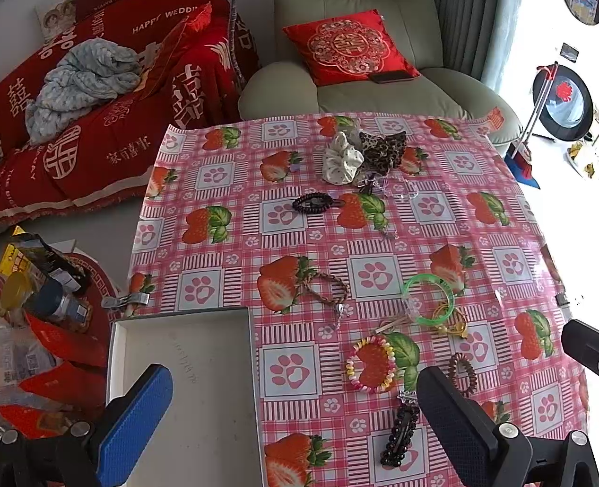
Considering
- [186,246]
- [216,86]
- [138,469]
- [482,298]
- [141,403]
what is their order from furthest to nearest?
[216,86] > [186,246] > [482,298] > [138,469] > [141,403]

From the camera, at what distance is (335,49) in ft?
3.072

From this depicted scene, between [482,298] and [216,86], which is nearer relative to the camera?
[482,298]

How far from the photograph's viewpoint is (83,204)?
1178 mm

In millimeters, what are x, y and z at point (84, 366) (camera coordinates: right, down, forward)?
(-448, 238, 443)

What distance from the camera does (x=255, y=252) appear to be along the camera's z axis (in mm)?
439

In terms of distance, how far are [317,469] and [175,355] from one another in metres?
0.239

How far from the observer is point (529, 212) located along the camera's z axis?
0.457 meters

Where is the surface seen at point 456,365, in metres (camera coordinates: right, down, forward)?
(0.212, 0.154, 0.323)

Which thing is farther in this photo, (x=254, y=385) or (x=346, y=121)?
(x=346, y=121)

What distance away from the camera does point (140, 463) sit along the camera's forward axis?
26.1cm

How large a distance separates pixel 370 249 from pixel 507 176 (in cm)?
39.6

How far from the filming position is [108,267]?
3.505 ft

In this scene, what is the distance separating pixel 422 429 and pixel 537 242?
409 millimetres

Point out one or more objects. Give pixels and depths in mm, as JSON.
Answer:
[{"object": "white tray", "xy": [195, 409], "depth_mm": 308}, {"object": "table", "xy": [503, 262], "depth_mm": 401}]

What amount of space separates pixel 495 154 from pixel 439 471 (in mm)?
650

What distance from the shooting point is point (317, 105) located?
869mm

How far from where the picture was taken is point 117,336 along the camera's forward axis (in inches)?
13.68
